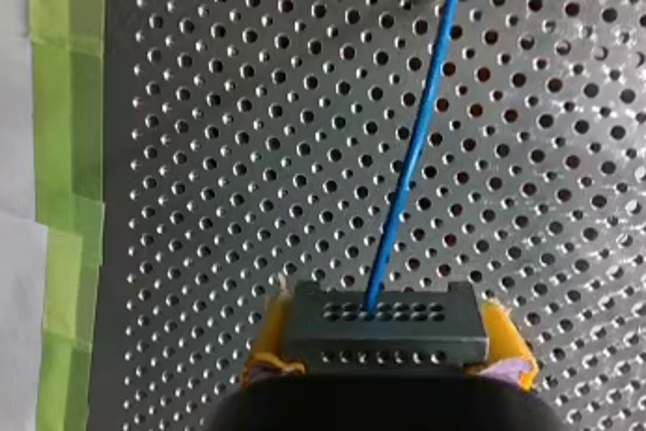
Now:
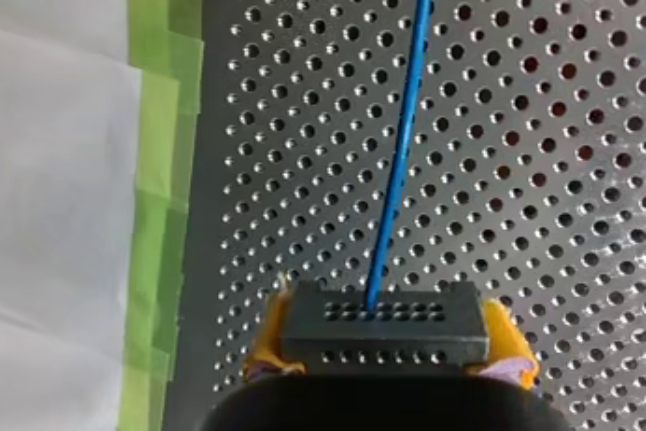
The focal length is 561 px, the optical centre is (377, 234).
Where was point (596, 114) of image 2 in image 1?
[446, 266]
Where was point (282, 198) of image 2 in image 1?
[180, 337]
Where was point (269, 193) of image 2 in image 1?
[168, 332]
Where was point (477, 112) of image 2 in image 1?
[347, 265]
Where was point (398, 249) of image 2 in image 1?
hidden
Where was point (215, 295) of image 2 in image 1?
[120, 426]
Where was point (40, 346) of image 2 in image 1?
out of view
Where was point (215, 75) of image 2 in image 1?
[115, 231]
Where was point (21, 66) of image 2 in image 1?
out of view
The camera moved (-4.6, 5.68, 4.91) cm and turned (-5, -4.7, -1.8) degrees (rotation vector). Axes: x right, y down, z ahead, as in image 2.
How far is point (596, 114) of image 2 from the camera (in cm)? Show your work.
Same point in image 1: (446, 266)
Lens distortion: small
With the camera's turn undone = (446, 266) rotated by (5, 4.7, 1.8) degrees = (493, 220)
Shift in y = 220 - 114 = 106 px
Pixels from centre = 220 - 234 = -14 px
Depth = (focal length * move down - pixels from centre * move ahead) / shift = (561 * 5.68 - (-14) * 4.91) / 106 = (3186.48 - (-68.74)) / 106 = 3255.22 / 106 = 30.7 cm
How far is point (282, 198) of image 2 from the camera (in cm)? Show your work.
Same point in image 1: (180, 337)
Lens distortion: small
With the camera's turn undone = (180, 337) rotated by (5, 4.7, 1.8) degrees = (230, 280)
Shift in y = 280 - 198 = 82 px
Pixels from centre = 280 - 234 = 46 px
Depth = (focal length * move down - pixels from centre * move ahead) / shift = (561 * 5.68 - 46 * 4.91) / 82 = (3186.48 - 225.86) / 82 = 2960.62 / 82 = 36.1 cm
